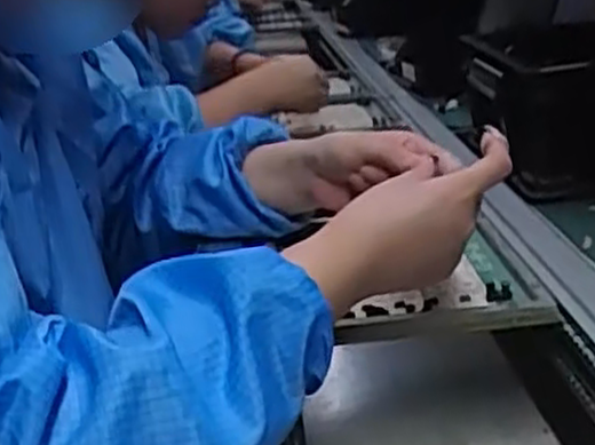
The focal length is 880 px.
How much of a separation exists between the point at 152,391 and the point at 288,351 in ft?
0.279

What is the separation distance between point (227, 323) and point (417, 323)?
192 millimetres

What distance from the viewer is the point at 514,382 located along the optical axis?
28.52 inches

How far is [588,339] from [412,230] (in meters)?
0.137

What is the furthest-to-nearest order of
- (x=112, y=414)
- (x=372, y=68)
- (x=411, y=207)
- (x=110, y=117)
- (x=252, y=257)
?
1. (x=372, y=68)
2. (x=110, y=117)
3. (x=411, y=207)
4. (x=252, y=257)
5. (x=112, y=414)

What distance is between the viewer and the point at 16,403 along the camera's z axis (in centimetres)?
37.4

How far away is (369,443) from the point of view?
0.673 m

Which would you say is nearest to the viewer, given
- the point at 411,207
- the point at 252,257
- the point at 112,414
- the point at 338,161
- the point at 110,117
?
the point at 112,414

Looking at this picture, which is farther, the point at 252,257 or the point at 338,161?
the point at 338,161

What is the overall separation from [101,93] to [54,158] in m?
0.116

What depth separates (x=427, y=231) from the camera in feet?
1.763

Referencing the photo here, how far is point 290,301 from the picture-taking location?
0.459 metres

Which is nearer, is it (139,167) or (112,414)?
(112,414)

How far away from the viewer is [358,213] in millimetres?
546

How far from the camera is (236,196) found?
0.753 metres

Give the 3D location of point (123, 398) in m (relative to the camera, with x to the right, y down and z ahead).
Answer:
(-0.078, 0.080, 0.396)

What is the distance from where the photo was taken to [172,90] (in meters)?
1.049

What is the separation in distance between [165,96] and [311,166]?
0.366 m

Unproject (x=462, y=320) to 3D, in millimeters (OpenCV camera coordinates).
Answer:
(113, 67, 590)

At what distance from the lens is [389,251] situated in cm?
54.0

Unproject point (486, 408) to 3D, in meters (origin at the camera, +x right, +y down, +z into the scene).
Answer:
(0.153, 0.151, 0.691)

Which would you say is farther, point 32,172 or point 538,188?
point 538,188

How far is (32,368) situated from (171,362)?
0.207 feet
